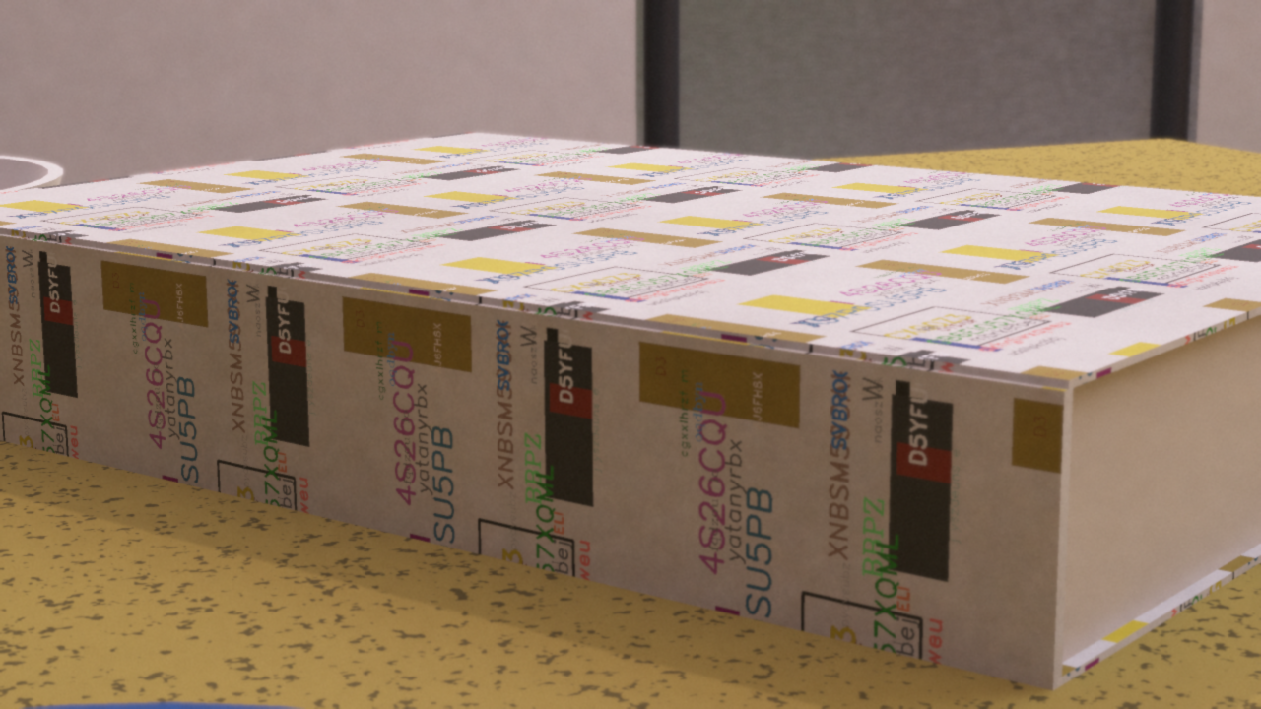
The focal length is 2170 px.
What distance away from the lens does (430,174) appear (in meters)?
0.398

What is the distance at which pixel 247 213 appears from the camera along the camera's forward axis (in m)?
0.351

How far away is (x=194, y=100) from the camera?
320.8 cm

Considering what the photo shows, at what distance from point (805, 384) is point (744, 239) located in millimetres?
77

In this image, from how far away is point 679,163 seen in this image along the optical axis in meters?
0.413

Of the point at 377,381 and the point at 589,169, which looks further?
the point at 589,169

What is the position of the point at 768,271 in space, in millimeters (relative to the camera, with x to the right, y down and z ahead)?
(19, -11, 294)

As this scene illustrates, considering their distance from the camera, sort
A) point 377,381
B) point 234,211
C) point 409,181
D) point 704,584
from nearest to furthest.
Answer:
1. point 704,584
2. point 377,381
3. point 234,211
4. point 409,181

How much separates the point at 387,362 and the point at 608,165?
0.429ft

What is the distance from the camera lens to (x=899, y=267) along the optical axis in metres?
0.297

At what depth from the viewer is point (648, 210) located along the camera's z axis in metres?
0.352

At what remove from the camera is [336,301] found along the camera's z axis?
0.292 metres

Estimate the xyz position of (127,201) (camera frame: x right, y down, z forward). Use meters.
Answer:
(-0.085, -0.026, 0.365)

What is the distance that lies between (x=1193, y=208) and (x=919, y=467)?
0.132 meters

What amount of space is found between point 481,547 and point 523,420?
0.064 ft

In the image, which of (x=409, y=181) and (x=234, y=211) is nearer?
(x=234, y=211)

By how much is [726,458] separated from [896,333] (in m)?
0.025

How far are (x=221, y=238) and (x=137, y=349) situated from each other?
0.068ft

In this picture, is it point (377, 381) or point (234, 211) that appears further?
point (234, 211)

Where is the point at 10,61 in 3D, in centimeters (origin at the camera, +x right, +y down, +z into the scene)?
(-93.1, -44.0, 325.8)

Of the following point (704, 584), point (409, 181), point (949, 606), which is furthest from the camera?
point (409, 181)

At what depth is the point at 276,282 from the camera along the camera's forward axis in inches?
11.75

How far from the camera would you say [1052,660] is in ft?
0.765
